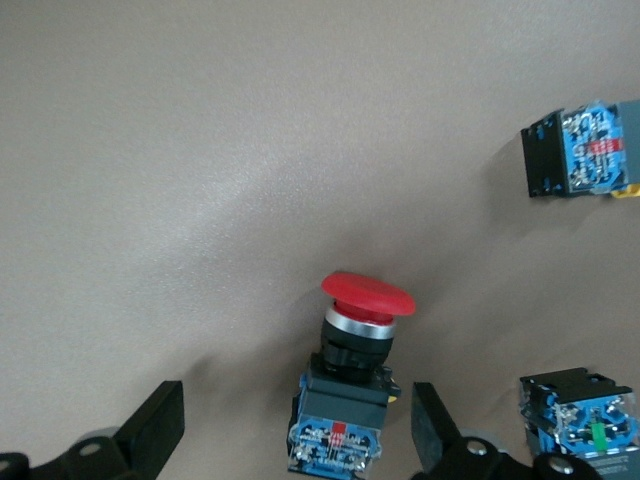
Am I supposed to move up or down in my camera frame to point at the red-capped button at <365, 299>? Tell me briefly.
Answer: Go up to aim at the red-capped button at <365, 299>.
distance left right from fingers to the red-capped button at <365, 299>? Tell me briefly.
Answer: 0.026 meters right or so.
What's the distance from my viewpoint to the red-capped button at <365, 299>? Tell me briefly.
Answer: 0.141 meters.
